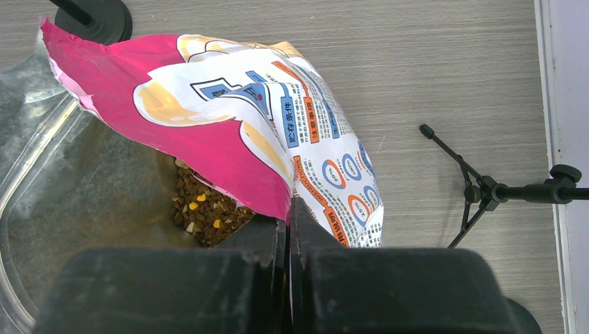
Q1. So is the spot at (x=475, y=172) further from the camera than 0.2 metres, would you say?
A. No
B. Yes
A1. B

Q2. Check: the spot at (x=507, y=296) nearer than 0.2 metres to camera?
A. Yes
B. No
A2. B

Q3. Distance of the spot at (x=475, y=172) relative to the spot at (x=562, y=287)?
A. 0.219 metres
B. 0.349 metres
A3. A

Q4. Does the spot at (x=397, y=229) lie beyond 0.56 metres of the camera?
A. Yes
B. No
A4. B

